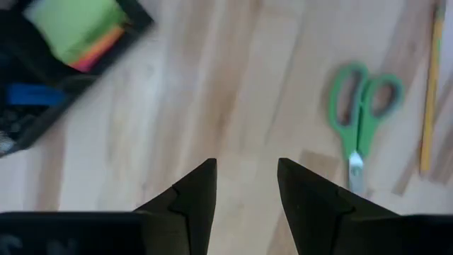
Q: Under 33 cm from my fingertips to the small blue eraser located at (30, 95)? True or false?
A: True.
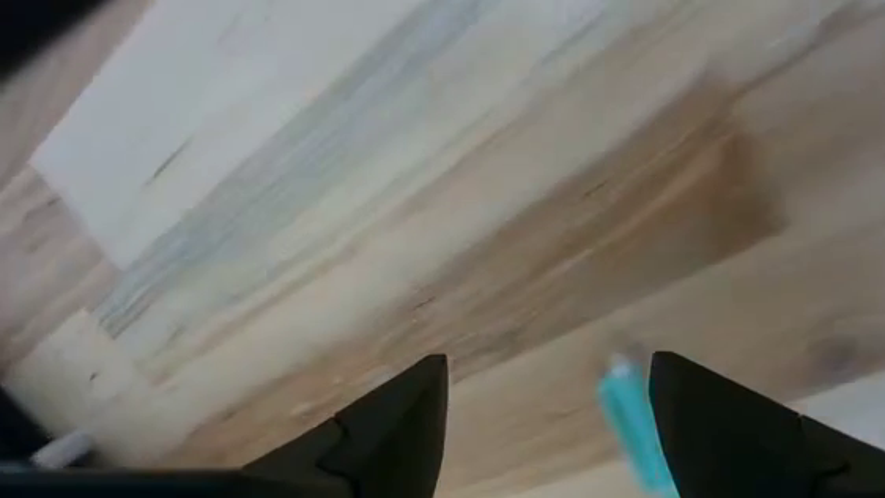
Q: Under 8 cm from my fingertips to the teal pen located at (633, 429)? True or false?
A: True.
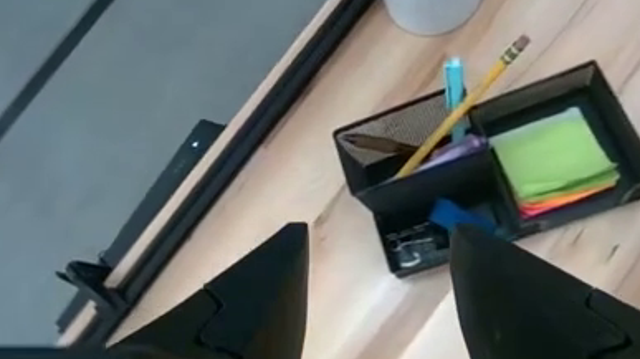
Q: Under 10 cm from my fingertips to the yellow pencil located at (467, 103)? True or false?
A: False.
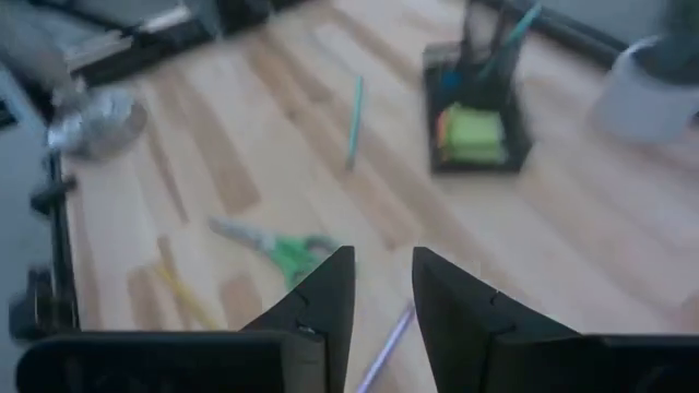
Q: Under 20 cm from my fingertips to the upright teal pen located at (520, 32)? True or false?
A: False.
